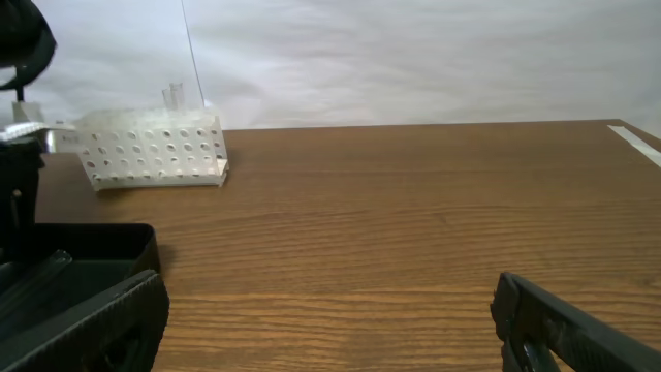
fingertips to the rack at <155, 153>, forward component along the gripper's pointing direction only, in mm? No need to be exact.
309mm
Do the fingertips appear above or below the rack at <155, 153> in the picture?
below
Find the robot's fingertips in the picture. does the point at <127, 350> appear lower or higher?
lower
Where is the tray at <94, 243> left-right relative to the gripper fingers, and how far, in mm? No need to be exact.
248mm to the left
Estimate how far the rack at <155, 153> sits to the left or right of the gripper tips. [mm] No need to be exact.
250mm to the left
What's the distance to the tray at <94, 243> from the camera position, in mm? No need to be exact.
335mm
